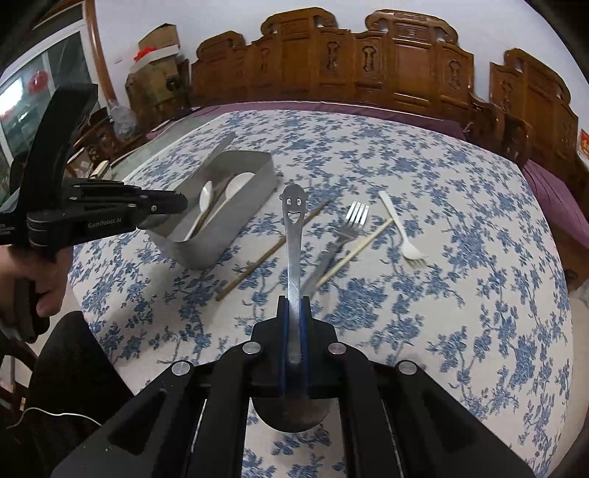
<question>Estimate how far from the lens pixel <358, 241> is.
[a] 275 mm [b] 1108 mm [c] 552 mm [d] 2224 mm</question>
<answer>a</answer>
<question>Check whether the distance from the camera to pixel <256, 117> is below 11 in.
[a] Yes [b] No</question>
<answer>b</answer>
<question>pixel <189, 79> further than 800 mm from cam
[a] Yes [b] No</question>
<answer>a</answer>
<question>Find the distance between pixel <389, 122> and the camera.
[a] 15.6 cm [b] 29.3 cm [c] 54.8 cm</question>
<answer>c</answer>
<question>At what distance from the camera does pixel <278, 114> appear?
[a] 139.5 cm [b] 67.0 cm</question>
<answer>b</answer>
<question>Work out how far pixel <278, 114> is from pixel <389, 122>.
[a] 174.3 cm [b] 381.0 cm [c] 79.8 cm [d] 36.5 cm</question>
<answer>d</answer>
